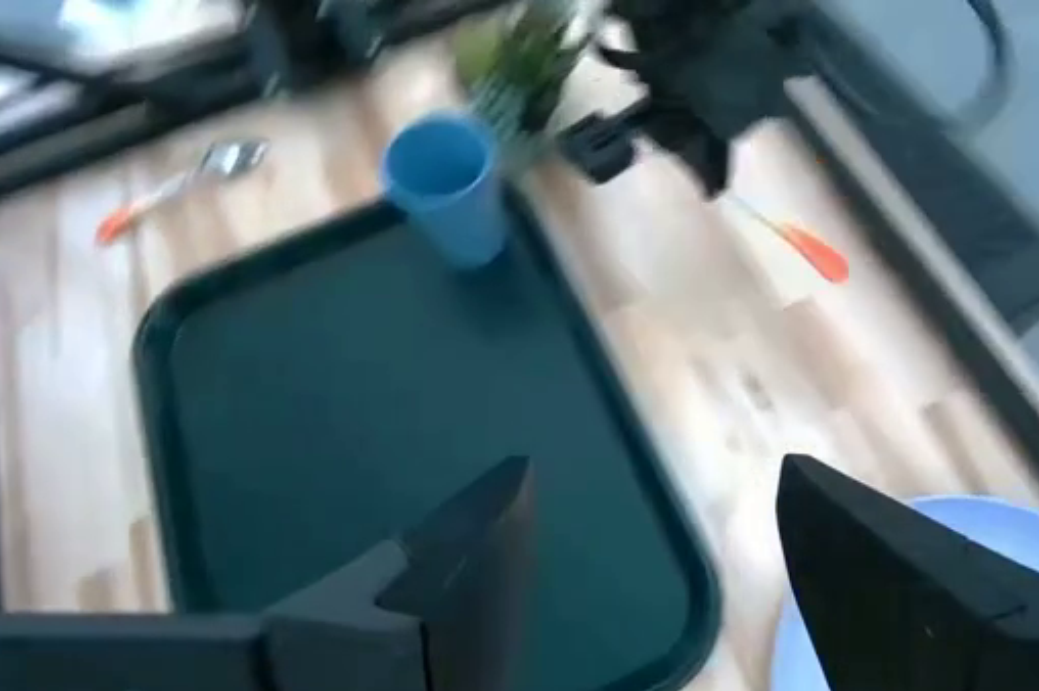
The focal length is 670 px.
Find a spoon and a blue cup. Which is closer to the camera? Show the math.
Spoon: pixel (234, 156), depth ≈ 64.5 cm
Blue cup: pixel (438, 160), depth ≈ 52.3 cm
Depths: 52.3 < 64.5
Closer: blue cup
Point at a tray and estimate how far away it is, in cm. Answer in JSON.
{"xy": [352, 371], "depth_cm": 53.7}
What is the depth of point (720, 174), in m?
0.462
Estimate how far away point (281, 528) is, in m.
0.489
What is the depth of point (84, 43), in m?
0.730
